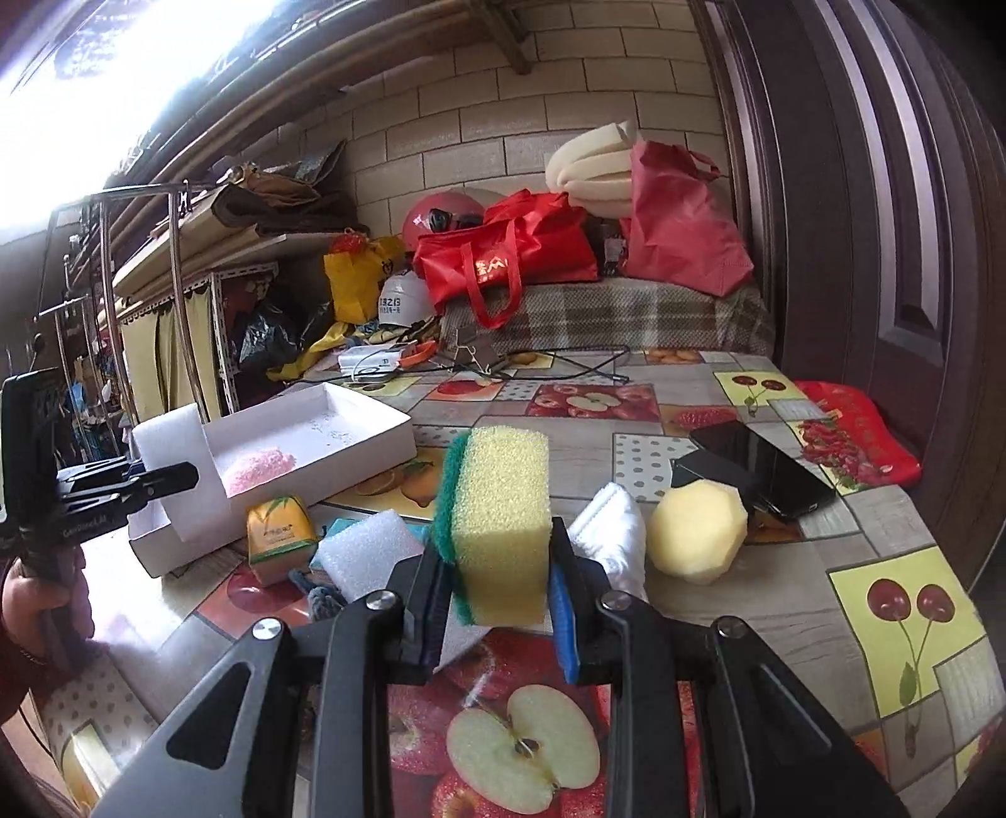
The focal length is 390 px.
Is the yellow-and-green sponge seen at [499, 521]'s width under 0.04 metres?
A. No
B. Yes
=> B.
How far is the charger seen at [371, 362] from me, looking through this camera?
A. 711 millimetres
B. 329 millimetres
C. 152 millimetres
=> A.
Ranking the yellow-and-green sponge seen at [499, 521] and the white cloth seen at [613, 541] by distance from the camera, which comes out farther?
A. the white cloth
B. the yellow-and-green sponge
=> A.
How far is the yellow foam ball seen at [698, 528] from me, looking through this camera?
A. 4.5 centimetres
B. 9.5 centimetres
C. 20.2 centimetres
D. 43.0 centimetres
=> C.
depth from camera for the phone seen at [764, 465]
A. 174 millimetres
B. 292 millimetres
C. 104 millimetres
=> B.
